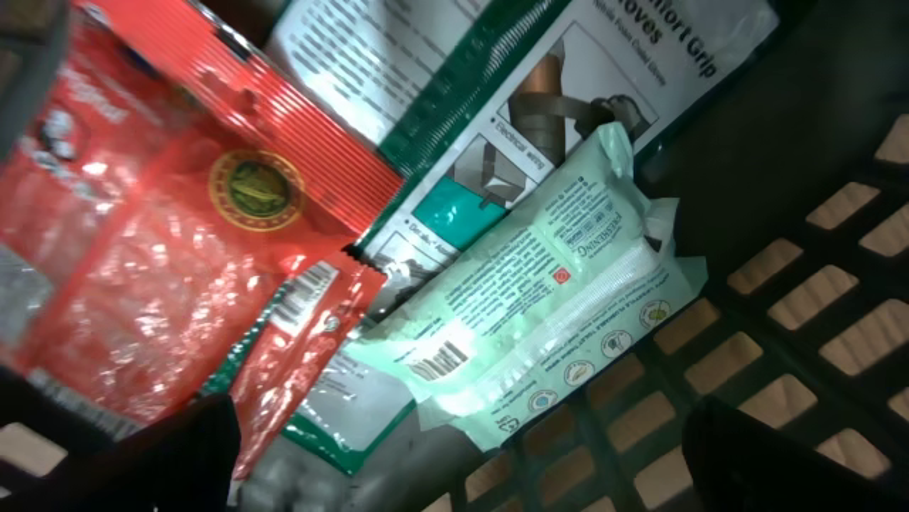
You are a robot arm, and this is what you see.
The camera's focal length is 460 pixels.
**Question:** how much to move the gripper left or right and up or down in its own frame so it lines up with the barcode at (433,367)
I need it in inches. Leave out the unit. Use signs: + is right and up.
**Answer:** (-0.4, -1.8)

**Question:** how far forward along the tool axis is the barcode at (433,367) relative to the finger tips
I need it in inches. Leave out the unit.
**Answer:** 2.9

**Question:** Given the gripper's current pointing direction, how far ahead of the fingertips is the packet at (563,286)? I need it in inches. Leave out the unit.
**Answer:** 3.1

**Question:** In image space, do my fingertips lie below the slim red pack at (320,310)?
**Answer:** yes

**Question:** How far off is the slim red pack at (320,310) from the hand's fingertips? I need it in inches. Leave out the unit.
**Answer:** 4.0

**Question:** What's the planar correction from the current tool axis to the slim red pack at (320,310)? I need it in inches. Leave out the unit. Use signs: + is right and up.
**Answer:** (-2.1, -1.0)

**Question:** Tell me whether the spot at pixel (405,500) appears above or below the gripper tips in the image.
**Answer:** below

